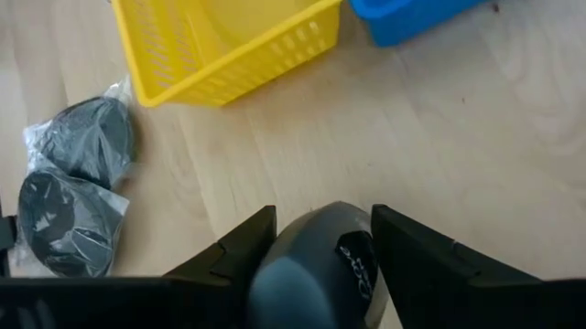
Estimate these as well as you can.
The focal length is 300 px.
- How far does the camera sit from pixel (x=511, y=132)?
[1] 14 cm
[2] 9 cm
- 1
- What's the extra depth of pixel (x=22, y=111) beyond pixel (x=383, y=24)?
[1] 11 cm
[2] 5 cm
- 1
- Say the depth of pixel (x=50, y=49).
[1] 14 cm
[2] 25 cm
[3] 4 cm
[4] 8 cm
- 2
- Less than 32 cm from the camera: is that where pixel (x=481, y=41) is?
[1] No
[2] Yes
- 2
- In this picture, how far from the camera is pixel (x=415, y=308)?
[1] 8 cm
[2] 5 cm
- 1
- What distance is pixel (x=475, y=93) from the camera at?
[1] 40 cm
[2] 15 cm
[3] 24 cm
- 2
